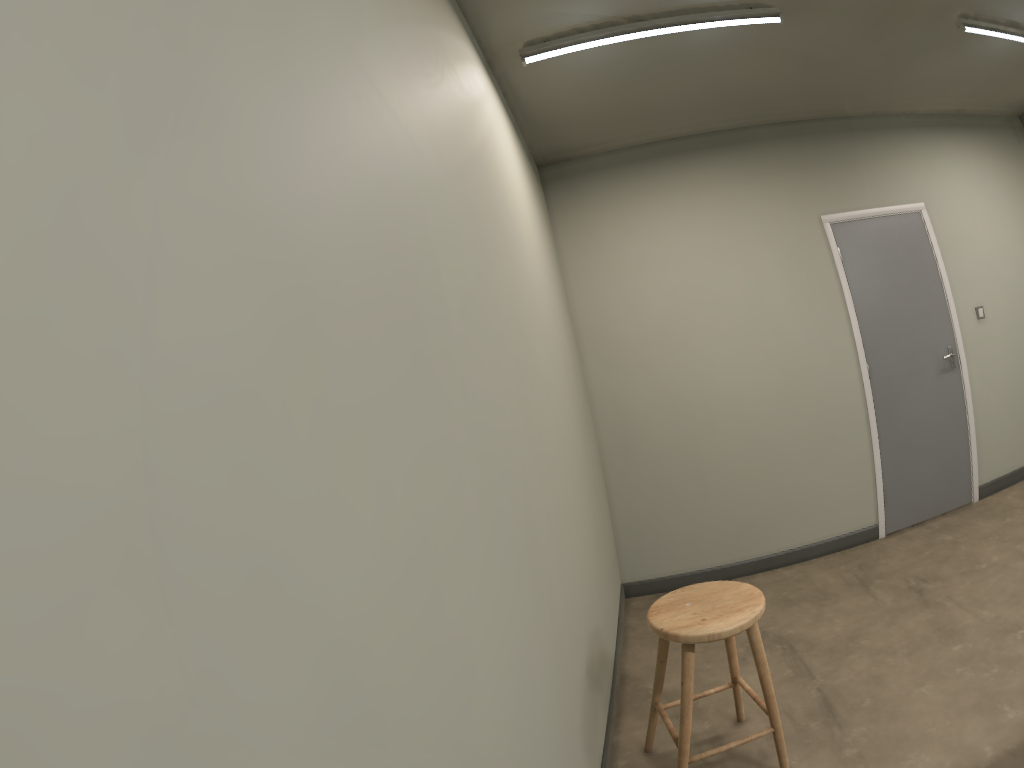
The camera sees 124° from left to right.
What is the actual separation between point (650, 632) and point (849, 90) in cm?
337.9

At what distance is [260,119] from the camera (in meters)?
0.320

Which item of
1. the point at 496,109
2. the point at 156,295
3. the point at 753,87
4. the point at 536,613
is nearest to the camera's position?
the point at 156,295

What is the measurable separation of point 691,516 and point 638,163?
2.173 meters

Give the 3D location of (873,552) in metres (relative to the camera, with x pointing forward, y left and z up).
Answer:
(2.099, -2.123, -0.990)

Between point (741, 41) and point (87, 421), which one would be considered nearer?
point (87, 421)

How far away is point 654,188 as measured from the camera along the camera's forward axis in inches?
104.67

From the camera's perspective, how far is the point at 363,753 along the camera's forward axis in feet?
0.915

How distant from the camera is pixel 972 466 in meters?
2.056

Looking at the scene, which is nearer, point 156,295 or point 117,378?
point 117,378

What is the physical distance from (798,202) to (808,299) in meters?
0.625

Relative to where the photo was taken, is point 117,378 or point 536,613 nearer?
point 117,378

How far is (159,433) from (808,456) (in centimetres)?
295.1

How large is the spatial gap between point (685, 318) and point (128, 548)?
275.0cm

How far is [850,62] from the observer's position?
1740 mm

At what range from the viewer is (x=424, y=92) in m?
0.788

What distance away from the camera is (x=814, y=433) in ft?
7.848

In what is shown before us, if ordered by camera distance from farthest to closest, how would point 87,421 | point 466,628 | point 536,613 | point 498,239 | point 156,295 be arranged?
point 498,239
point 536,613
point 466,628
point 156,295
point 87,421

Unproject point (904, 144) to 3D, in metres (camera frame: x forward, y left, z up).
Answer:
(2.203, -2.737, 1.670)

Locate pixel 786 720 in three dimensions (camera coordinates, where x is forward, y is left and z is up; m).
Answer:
(1.138, -0.934, -1.146)

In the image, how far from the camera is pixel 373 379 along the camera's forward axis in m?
0.450

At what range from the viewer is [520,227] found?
1.573 metres

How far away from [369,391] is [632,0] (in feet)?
6.421
